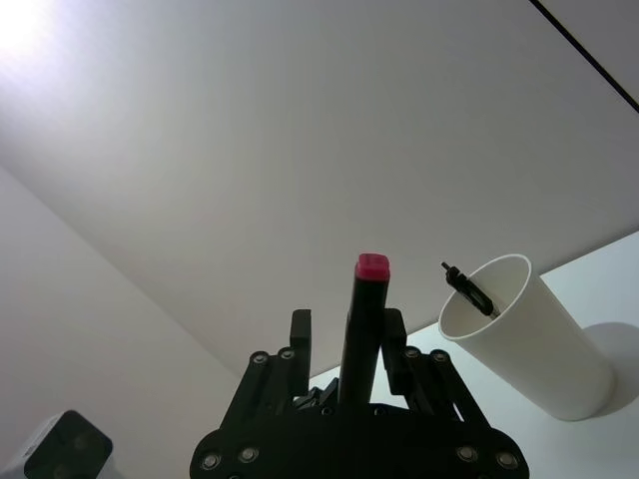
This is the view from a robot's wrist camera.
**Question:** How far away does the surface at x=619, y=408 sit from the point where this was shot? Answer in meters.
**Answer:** Around 0.275 m.

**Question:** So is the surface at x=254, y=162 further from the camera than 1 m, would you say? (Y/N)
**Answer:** N

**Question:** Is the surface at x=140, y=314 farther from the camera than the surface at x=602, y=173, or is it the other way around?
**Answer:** Probably the surface at x=140, y=314.

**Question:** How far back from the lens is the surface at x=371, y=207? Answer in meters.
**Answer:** The depth is 0.532 m.

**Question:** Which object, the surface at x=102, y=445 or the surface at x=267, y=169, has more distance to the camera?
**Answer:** The surface at x=267, y=169 is the farther one.

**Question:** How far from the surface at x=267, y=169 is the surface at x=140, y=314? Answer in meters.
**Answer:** About 0.568 m apart.

